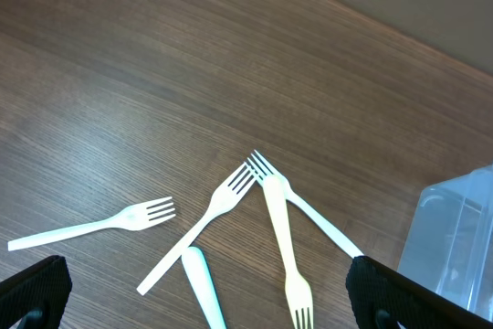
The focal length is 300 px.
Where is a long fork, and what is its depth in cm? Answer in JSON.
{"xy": [232, 190], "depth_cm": 32.7}
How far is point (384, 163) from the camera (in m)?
0.36
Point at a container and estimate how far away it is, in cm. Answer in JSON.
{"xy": [451, 260], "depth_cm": 26.1}
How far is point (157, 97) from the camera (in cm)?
35.4
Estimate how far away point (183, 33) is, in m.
0.38
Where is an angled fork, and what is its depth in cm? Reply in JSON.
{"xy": [142, 215], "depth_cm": 30.9}
